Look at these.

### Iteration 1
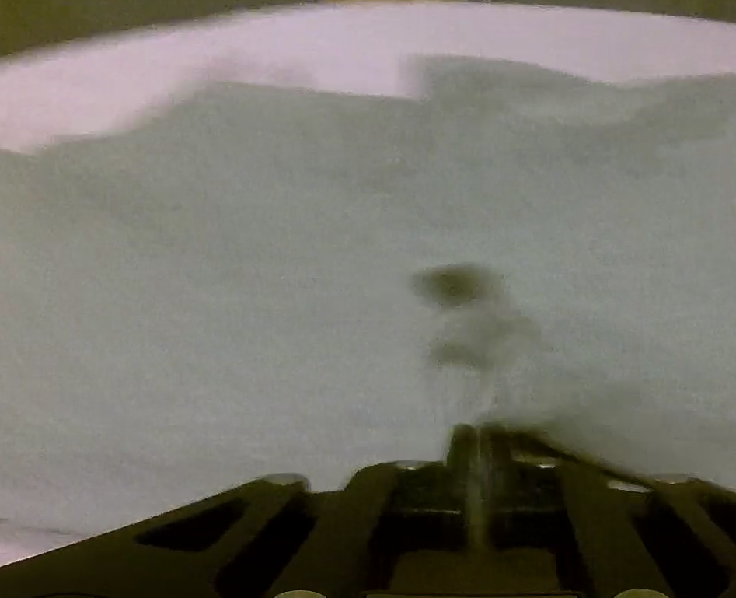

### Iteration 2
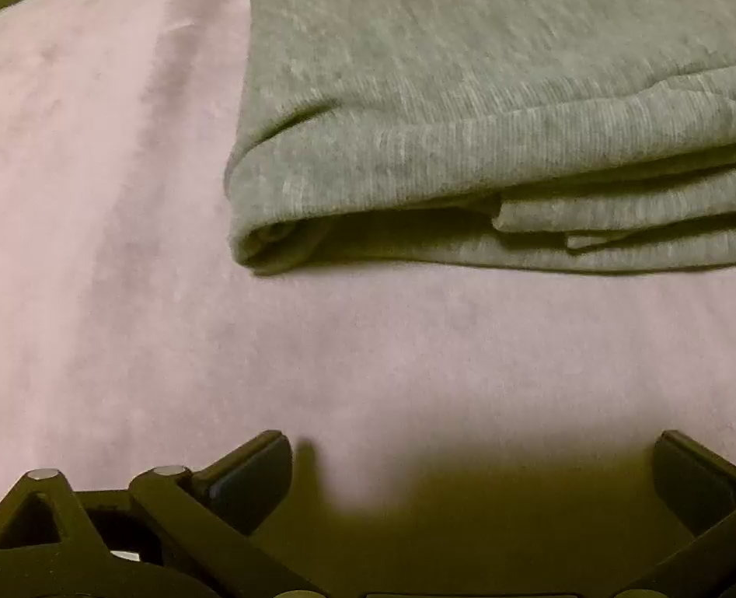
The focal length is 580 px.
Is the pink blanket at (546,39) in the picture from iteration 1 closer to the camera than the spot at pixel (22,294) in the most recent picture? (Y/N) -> N.
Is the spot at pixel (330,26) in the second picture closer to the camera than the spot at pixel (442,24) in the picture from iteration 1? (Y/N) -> Y.
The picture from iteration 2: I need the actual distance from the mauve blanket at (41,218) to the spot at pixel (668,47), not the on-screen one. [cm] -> ~24.6 cm.
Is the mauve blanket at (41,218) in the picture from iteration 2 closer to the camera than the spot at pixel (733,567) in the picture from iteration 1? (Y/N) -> N.
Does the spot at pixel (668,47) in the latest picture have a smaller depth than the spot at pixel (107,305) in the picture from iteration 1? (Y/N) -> Y.
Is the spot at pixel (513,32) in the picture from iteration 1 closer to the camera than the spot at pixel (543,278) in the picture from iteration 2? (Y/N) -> N.
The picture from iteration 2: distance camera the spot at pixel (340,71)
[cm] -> ~16.9 cm.
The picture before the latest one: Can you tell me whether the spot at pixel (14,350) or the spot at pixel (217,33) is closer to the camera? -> The spot at pixel (14,350).
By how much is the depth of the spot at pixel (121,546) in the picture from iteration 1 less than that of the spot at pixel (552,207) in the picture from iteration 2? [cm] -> 8.2 cm.
